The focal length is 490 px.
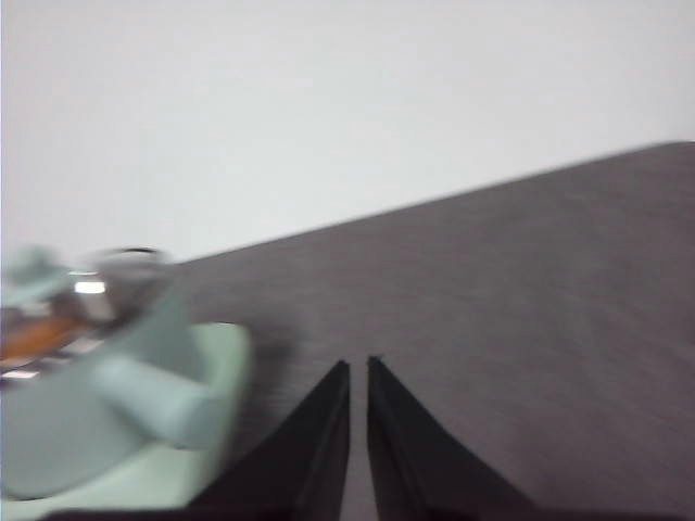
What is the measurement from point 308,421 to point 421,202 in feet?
2.184

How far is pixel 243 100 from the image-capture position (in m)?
0.672

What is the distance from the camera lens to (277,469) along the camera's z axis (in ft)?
0.247

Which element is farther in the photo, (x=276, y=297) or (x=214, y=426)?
(x=276, y=297)

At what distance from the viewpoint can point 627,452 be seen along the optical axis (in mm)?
291

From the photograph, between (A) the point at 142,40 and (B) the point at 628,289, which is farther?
(A) the point at 142,40

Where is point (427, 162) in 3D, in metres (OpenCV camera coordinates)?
(0.103, -0.140, 0.709)

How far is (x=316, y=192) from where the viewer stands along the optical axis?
72.7 cm

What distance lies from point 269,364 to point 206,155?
0.371 metres

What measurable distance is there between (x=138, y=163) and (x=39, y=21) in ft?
0.685

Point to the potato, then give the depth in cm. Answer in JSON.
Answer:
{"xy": [32, 335], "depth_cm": 31.4}

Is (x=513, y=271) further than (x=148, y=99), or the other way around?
(x=148, y=99)

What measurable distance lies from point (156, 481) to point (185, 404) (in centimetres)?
8.5

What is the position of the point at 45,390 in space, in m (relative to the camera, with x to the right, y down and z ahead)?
(-0.172, 0.073, 0.271)

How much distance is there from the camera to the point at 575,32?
2.095ft

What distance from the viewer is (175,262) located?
0.769 meters

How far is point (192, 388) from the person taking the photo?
244mm

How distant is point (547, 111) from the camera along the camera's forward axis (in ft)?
2.229
